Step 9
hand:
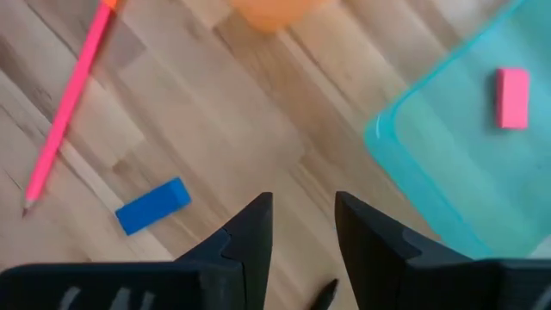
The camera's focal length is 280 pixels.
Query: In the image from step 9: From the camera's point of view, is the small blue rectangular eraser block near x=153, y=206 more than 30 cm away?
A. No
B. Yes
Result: A.
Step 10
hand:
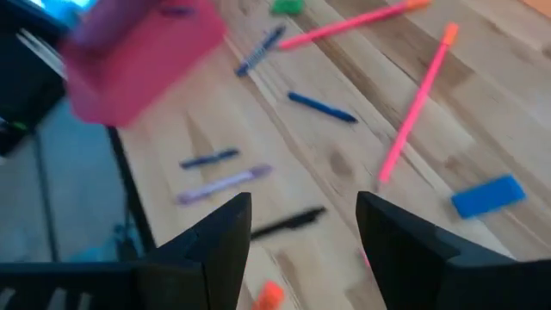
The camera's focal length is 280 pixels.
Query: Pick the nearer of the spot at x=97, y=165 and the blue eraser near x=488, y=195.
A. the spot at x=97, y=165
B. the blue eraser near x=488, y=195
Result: B.
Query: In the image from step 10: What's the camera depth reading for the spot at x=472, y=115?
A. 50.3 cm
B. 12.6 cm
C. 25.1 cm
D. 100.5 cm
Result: C.
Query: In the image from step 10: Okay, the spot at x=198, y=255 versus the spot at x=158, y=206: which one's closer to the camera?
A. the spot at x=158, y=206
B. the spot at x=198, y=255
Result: B.
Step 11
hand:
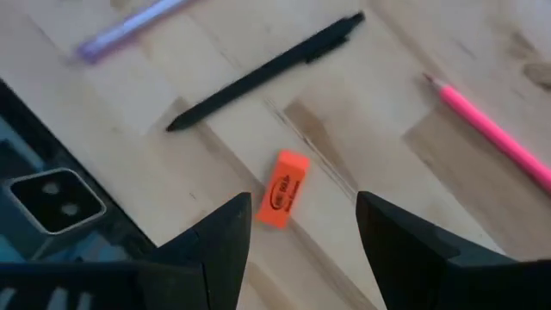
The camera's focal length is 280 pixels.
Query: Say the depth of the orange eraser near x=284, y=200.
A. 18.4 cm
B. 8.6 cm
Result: A.
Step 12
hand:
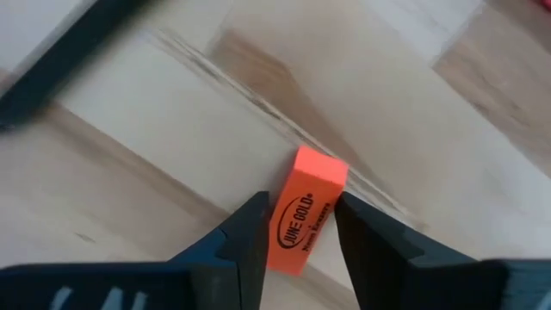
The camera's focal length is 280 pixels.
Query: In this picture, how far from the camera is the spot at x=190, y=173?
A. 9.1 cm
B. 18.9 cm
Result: A.
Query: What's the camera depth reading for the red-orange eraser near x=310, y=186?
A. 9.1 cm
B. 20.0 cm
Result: A.
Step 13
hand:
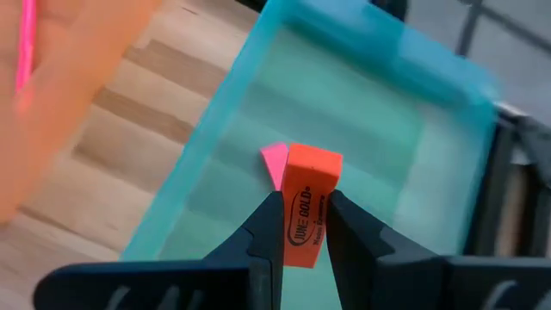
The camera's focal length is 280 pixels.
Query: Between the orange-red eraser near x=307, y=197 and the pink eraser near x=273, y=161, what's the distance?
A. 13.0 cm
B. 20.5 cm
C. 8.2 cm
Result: A.
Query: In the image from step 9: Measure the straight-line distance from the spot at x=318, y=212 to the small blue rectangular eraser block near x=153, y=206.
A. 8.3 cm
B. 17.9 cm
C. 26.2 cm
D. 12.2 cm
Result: D.
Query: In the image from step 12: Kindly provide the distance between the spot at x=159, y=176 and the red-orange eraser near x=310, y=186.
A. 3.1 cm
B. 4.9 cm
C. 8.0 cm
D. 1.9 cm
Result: B.
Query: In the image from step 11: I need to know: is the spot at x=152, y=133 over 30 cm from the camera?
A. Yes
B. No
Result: B.
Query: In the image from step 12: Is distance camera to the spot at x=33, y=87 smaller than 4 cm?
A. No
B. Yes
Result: A.
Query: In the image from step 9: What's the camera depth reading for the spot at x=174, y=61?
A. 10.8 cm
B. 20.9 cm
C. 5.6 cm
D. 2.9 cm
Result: B.
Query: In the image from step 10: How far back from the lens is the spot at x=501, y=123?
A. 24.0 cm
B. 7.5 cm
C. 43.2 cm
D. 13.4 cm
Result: A.
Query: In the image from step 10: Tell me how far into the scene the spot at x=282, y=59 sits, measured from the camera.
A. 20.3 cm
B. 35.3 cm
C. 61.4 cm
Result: B.
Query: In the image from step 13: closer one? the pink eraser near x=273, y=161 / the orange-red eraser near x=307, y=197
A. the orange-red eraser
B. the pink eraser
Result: A.
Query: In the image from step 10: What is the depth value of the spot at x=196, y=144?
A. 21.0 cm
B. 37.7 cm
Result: B.
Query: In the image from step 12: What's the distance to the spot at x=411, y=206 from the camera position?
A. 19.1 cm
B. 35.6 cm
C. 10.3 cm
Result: C.
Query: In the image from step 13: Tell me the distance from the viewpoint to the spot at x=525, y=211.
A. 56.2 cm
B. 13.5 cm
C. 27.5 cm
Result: C.
